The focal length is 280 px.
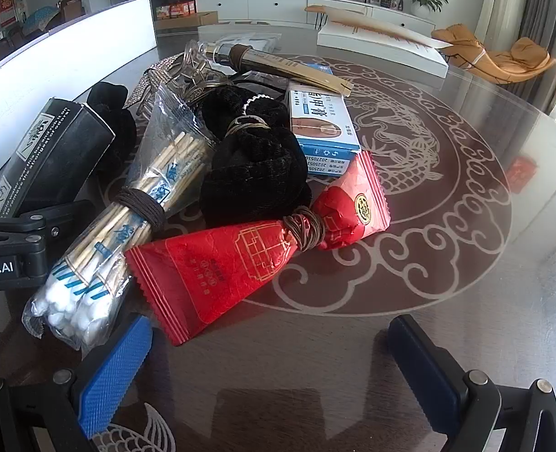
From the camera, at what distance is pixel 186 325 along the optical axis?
104mm

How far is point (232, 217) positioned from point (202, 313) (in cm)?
4.5

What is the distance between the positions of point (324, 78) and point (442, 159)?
115 mm

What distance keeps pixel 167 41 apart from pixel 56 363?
1.714 feet

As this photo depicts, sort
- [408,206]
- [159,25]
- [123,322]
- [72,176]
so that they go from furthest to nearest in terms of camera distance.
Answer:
[159,25] > [408,206] > [72,176] > [123,322]

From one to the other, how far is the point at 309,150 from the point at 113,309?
0.128 m

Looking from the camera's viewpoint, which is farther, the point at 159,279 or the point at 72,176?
the point at 72,176

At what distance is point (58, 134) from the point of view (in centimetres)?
10.7

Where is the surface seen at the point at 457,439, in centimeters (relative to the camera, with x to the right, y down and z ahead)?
(4.2, 4.8, 4.0)

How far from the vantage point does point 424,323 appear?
0.114 m

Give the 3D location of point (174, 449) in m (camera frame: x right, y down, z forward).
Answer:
(-0.040, 0.088, 0.078)

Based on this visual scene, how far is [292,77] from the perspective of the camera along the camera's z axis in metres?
0.201

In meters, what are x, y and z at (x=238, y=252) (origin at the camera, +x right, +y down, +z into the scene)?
(-0.015, 0.010, 0.107)

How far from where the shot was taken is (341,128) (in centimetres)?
16.4

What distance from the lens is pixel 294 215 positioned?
121mm

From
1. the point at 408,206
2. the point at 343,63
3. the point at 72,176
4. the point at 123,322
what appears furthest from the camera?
the point at 343,63

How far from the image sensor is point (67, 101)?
11.4cm

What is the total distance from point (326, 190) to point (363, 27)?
43.9 centimetres

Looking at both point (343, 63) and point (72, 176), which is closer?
point (72, 176)

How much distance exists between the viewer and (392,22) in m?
1.936

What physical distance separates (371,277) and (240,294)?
64 mm

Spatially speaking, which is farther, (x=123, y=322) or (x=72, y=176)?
(x=72, y=176)

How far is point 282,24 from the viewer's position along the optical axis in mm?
2279
